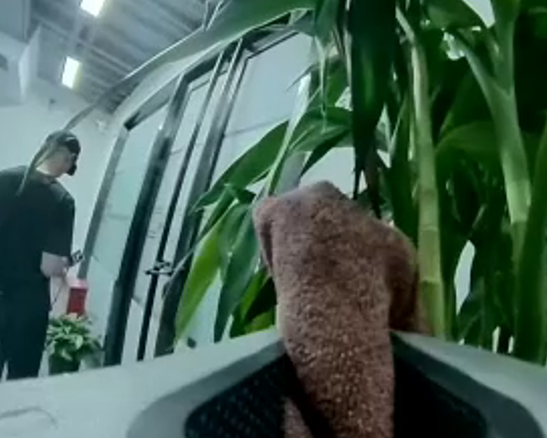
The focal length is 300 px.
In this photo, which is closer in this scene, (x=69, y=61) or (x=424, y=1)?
(x=424, y=1)

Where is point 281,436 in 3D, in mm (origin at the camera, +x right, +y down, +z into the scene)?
(0, 68, 88)

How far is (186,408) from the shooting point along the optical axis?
0.059 meters

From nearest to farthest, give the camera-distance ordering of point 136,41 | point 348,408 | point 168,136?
point 348,408 → point 168,136 → point 136,41

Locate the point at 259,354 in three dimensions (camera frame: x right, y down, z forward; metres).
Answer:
(-0.005, 0.037, 0.083)

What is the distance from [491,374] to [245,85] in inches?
71.44

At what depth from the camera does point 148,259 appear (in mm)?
2105

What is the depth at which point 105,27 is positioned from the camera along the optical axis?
305.6cm

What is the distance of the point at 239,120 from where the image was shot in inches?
63.14

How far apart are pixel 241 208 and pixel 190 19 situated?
3.266 metres

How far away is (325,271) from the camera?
0.087 metres

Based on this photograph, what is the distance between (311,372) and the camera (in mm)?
79

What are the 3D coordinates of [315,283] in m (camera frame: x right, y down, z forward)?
(0.012, 0.018, 0.086)

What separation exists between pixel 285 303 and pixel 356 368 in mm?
26

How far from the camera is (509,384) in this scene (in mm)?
53

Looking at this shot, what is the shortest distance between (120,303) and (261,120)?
5.791 ft

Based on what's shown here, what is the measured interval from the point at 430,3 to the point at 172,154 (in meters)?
2.302

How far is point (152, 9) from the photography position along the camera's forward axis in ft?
8.738

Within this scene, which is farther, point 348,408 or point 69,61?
point 69,61

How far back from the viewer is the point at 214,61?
2.081 meters

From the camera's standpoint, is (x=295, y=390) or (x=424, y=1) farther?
(x=424, y=1)

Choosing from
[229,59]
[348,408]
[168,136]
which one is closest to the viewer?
[348,408]

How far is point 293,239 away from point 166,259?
175.1cm
